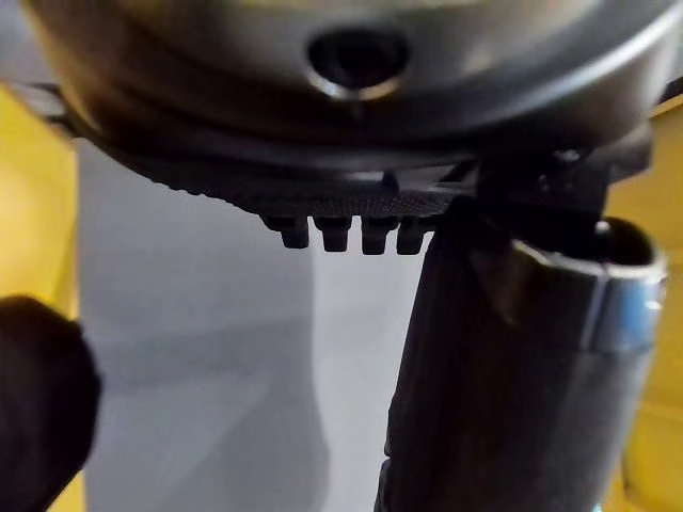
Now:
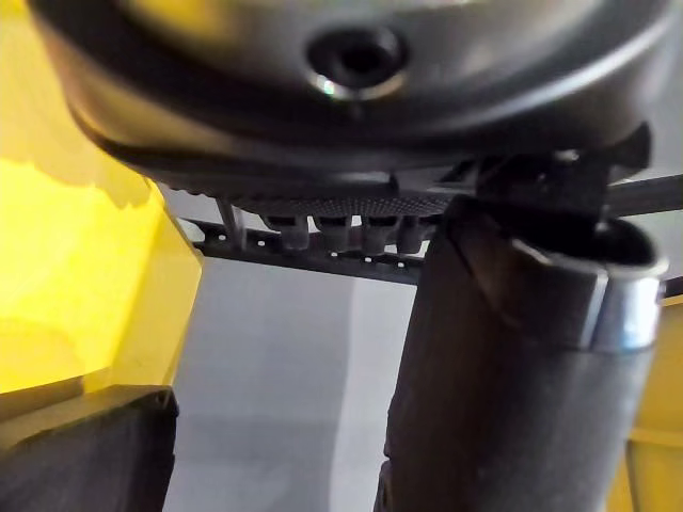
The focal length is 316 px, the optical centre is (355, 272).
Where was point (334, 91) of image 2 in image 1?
moved
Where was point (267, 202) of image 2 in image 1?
on the gripper
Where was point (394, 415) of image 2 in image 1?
on the gripper
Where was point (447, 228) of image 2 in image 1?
on the gripper
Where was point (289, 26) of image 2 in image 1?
moved
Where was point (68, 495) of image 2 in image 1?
out of view
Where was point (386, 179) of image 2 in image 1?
on the gripper
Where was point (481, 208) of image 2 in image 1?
on the gripper
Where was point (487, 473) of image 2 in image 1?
on the gripper
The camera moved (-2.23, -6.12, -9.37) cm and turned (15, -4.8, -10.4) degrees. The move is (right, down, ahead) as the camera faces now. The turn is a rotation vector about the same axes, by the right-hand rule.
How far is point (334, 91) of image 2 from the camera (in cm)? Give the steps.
Same point in image 1: it moved, so can't triangulate
Depth: about 4.4 cm
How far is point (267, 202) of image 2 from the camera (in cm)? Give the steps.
Same point in image 1: it moves with the camera, so can't triangulate
Depth: about 7.1 cm
